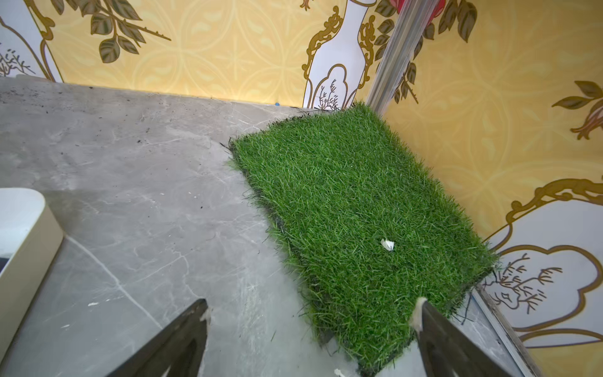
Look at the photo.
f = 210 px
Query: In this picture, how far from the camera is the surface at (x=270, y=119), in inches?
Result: 16.8 in
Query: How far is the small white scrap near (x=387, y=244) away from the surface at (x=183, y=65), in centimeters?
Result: 47.5 cm
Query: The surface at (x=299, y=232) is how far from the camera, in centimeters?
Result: 24.7 cm
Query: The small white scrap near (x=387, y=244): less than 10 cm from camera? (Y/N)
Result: N
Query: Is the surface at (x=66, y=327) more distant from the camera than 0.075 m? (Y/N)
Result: Y
